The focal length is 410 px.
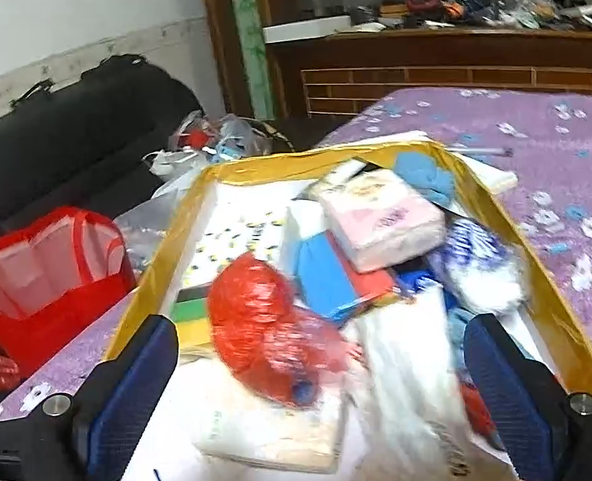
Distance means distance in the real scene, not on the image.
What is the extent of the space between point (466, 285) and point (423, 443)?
9.6 cm

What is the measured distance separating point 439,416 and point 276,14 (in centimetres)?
149.2

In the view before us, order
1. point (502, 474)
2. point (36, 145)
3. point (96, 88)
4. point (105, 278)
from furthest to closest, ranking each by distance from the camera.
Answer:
point (96, 88) > point (36, 145) > point (105, 278) > point (502, 474)

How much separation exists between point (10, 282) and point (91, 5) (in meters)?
1.162

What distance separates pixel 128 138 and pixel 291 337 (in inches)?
46.04

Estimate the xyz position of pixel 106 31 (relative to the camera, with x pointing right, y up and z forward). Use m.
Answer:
(-0.718, 0.751, 1.269)

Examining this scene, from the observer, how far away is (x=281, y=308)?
16.9 centimetres

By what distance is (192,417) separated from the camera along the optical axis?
194 mm

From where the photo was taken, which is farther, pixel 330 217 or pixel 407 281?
pixel 330 217

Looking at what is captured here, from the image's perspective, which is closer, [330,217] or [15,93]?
[330,217]

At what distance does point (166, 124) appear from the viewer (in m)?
1.271

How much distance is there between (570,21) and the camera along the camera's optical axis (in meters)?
0.889

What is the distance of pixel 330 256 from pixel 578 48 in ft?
3.759

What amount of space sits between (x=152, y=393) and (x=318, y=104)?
141.7cm

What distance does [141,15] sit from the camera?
1.393 metres

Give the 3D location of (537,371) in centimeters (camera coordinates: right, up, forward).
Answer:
(5.5, -3.2, 8.1)

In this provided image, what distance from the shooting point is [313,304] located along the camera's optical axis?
22.6cm

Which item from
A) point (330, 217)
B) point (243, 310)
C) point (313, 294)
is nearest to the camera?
point (243, 310)

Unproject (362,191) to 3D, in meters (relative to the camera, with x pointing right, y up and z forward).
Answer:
(0.042, 0.031, 0.257)

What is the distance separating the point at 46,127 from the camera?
0.950 meters

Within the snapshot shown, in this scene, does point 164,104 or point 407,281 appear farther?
point 164,104

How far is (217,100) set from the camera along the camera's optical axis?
5.752 feet

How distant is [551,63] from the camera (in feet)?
3.087
